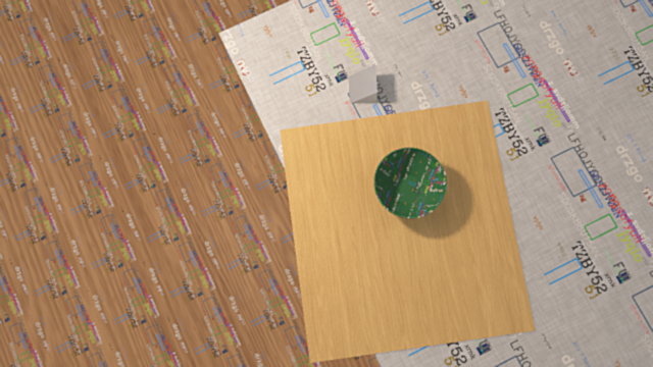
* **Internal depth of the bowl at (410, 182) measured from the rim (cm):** 5.6
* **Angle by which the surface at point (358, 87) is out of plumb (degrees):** 42
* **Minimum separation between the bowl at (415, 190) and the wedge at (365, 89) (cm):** 11.1
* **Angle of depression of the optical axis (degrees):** 78
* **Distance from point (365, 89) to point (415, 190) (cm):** 20.2
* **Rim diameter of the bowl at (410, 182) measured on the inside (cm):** 11.9
